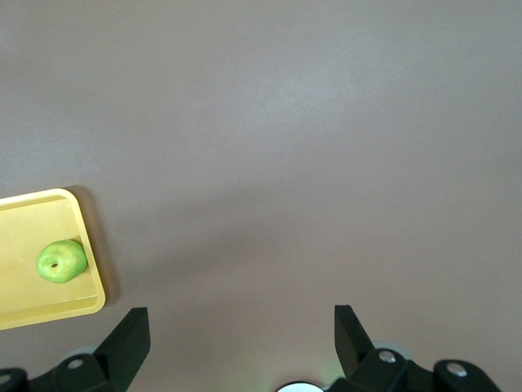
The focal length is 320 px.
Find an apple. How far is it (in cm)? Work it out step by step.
Pixel: (62, 260)
Opposite edges: (61, 240), (61, 282)
Apparent span = 282 − 240 = 42 px
Physical span ≈ 7.9 cm
Depth = focal length × physical span / apparent span = 320 × 7.9 / 42 = 60.2 cm
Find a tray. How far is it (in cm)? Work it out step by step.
Pixel: (37, 220)
Opposite edges: (31, 194), (53, 319)
Apparent span = √((53 − 31)² + (319 − 194)²) = 127 px
Physical span ≈ 26.0 cm
Depth = focal length × physical span / apparent span = 320 × 26.0 / 127 = 65.5 cm
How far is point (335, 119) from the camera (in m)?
0.602
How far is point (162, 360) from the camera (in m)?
0.696
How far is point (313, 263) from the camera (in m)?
0.654
